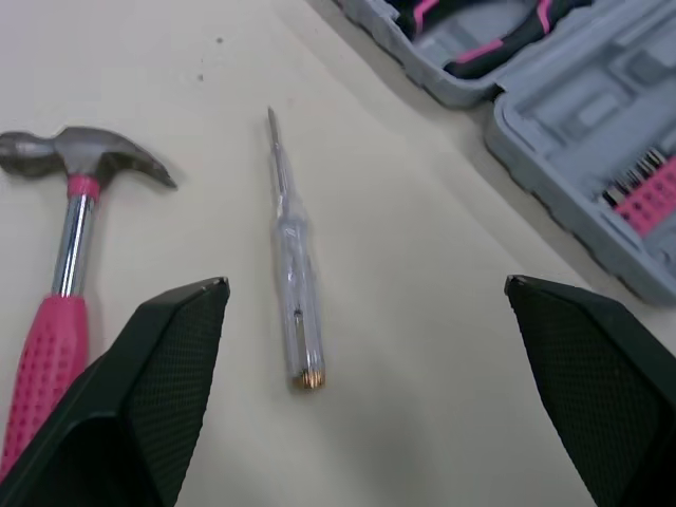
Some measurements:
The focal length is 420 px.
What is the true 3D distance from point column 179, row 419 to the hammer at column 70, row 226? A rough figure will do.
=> 130mm
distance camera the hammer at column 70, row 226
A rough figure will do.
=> 165mm
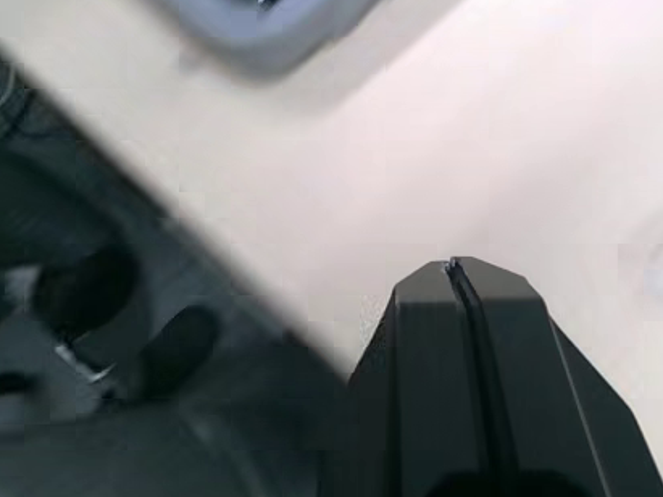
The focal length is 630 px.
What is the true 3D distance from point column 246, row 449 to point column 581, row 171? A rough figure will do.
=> 214mm
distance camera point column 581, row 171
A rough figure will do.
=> 155mm
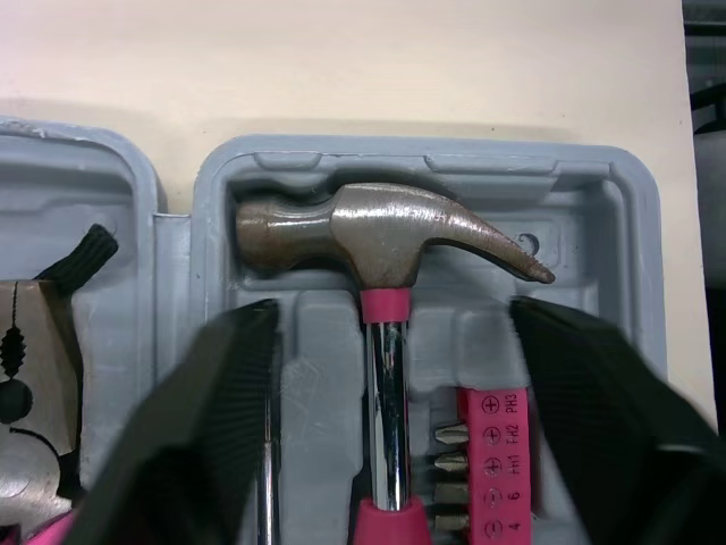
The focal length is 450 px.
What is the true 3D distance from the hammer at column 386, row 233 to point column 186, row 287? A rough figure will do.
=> 48mm
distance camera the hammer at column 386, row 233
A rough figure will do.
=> 104mm
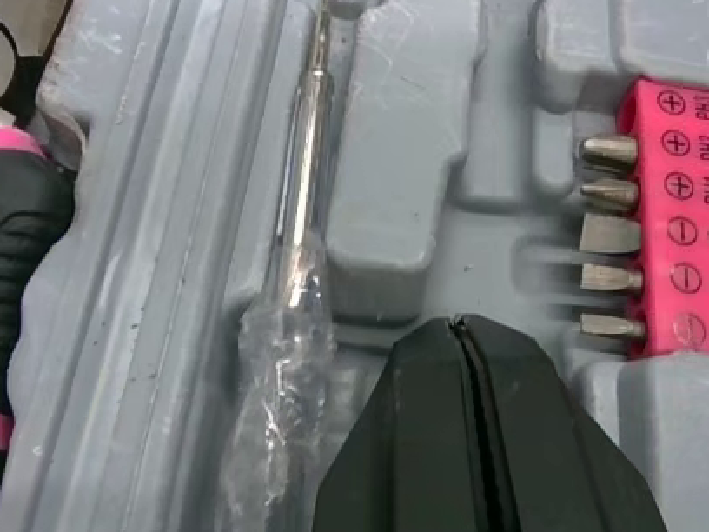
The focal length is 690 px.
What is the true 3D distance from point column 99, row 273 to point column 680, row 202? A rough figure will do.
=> 84mm
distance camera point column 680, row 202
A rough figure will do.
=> 99mm
